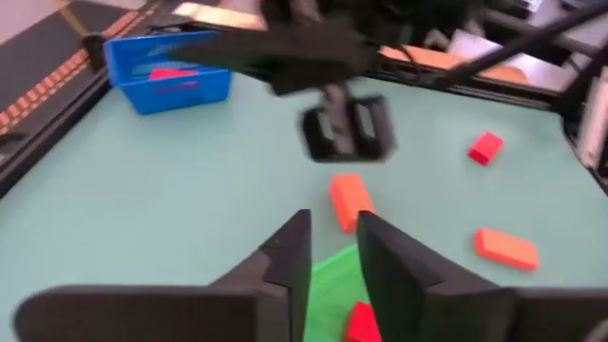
sideways move to the red block at <484, 150> (metres)	right by 0.246
axial distance tip to the red block at <484, 150> (metres)	0.329
